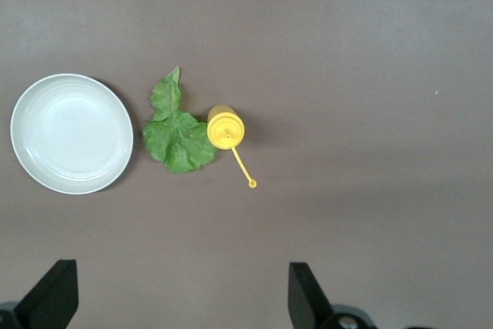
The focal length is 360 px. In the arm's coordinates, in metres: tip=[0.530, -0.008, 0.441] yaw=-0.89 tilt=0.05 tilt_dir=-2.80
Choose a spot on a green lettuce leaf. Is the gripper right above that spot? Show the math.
Green lettuce leaf: at (175, 138)
Where the gripper would land: (204, 135)
Error right in the picture ≈ -0.048 m
Error up in the picture ≈ -0.006 m
Picture right, in the arm's axes = (cos(yaw), sin(yaw)) = (cos(-0.89), sin(-0.89)) = (0.629, -0.777)
Picture up, in the arm's axes = (-sin(yaw), cos(yaw)) = (0.777, 0.629)
Move = error right × picture right + error up × picture up = -0.048 × (0.629, -0.777) + (-0.006) × (0.777, 0.629) = (-0.035, 0.034) m
New position = tip + move = (0.530, -0.008) + (-0.035, 0.034) = (0.495, 0.026) m
Length of the move = √((-0.035)² + 0.034²) = 0.049 m
Lined up (within 0.02 m)? 0.049 ≥ 0.02, so no
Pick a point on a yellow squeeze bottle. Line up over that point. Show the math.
Yellow squeeze bottle: at (225, 124)
Where the gripper would land: (204, 135)
Error right in the picture ≈ 0.028 m
Error up in the picture ≈ 0.031 m
Picture right, in the arm's axes = (cos(yaw), sin(yaw)) = (cos(-0.89), sin(-0.89)) = (0.629, -0.777)
Picture up, in the arm's axes = (-sin(yaw), cos(yaw)) = (0.777, 0.629)
Move = error right × picture right + error up × picture up = 0.028 × (0.629, -0.777) + 0.031 × (0.777, 0.629) = (0.042, -0.002) m
New position = tip + move = (0.530, -0.008) + (0.042, -0.002) = (0.572, -0.010) m
Length of the move = √(0.042² + (-0.002)²) = 0.042 m
Lined up to begin with (within 0.02 m)? 0.042 ≥ 0.02, so no
